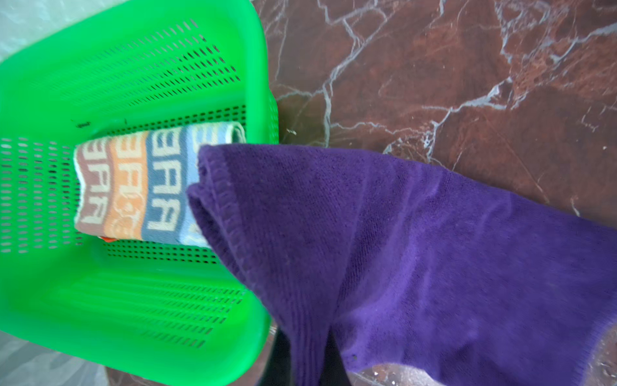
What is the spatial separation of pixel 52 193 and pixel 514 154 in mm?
519

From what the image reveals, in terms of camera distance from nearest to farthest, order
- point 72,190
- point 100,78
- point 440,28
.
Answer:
1. point 440,28
2. point 100,78
3. point 72,190

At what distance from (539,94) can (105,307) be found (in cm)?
43.5

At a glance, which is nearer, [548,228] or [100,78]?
[548,228]

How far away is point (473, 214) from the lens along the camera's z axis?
16.8 centimetres

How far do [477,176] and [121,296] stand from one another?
0.374 m

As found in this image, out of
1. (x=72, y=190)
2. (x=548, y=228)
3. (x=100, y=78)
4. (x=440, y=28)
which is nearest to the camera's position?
(x=548, y=228)

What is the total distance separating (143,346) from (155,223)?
4.78 inches

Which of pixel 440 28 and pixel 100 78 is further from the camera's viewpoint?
pixel 100 78

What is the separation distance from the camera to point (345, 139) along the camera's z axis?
21.4 cm

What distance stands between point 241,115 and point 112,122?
0.688ft

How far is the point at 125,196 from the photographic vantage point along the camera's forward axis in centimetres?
27.5

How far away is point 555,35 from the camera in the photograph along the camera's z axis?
164 mm

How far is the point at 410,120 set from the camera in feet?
0.642

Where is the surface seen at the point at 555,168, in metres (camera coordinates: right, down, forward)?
(0.185, -0.017, 0.163)

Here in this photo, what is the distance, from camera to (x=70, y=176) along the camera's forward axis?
307 mm

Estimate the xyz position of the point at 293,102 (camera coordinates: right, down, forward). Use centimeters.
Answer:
(-1.6, -9.0, 23.2)

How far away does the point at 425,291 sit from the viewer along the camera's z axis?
0.174m

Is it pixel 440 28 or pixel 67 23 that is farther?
pixel 67 23

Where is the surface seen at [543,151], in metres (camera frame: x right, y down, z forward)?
(0.179, -0.029, 0.166)

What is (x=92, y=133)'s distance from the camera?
12.59 inches

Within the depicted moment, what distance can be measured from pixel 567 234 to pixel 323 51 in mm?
243

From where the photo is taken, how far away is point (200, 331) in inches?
7.14
